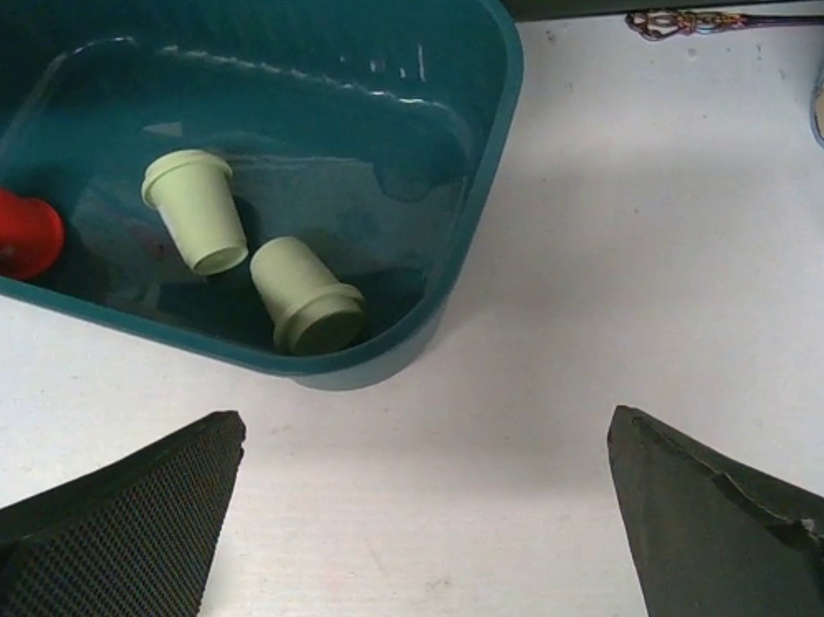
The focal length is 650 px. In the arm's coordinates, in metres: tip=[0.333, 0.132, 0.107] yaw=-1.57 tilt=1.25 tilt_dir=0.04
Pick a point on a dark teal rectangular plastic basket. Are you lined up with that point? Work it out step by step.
Dark teal rectangular plastic basket: at (351, 78)
Spot straight below the gripper: (437, 495)
Gap right in the picture ~ -0.037 m
Gap up in the picture ~ 0.183 m
Picture right, in the arm's axes = (cos(yaw), sin(yaw)) = (cos(-1.57), sin(-1.57)) = (0.001, -1.000)
Picture up, in the arm's axes = (-sin(yaw), cos(yaw)) = (1.000, 0.001)
Move = gap right * picture right + gap up * picture up = -0.037 * (0.001, -1.000) + 0.183 * (1.000, 0.001) = (0.183, 0.037) m
New position = tip + move = (0.333, 0.132) + (0.183, 0.037) = (0.516, 0.169) m
Length of the move = sqrt(0.183**2 + 0.037**2) = 0.187 m
Lined up (within 0.02 m)? 0.187 >= 0.02, so no
